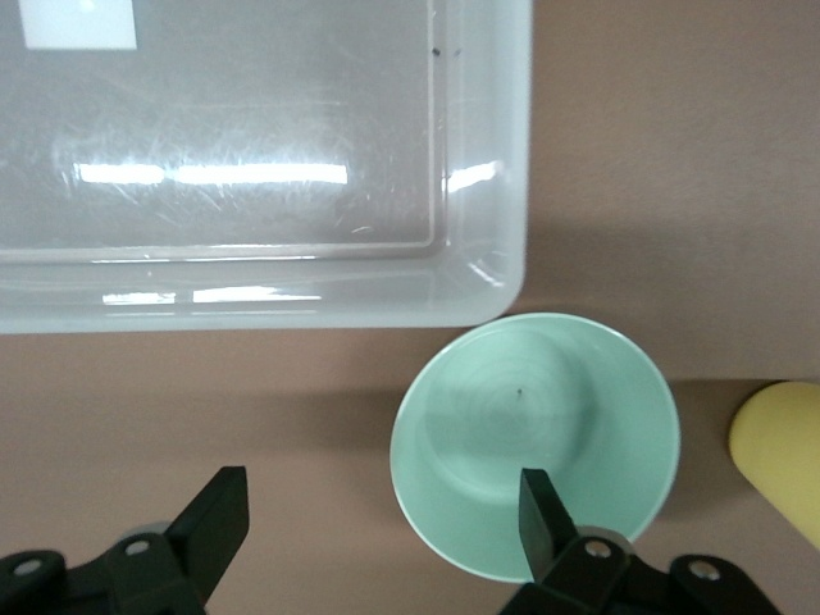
Quick one: fingertip distance to the bowl at <537, 423> in centimeters? Number only.
11.1

